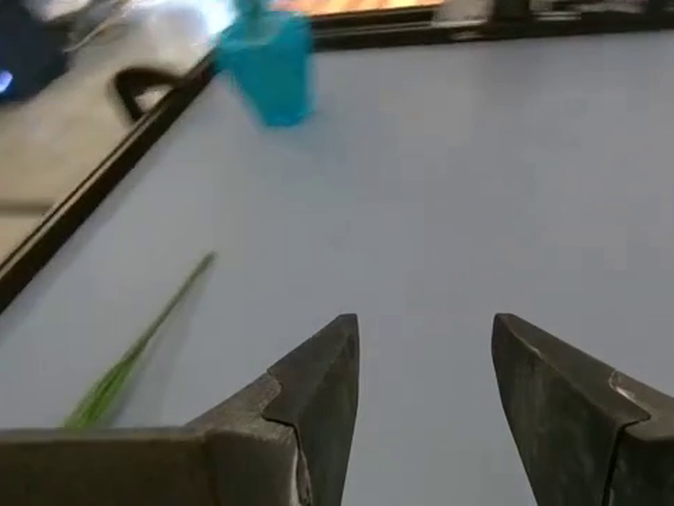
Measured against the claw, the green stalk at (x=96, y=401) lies left.
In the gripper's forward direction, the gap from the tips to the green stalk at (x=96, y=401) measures 12.9 cm.
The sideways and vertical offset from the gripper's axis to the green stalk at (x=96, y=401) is 18.5 cm left and 12.0 cm down.
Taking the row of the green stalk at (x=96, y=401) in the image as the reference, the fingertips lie above it.
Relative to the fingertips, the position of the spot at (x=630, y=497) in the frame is lower.
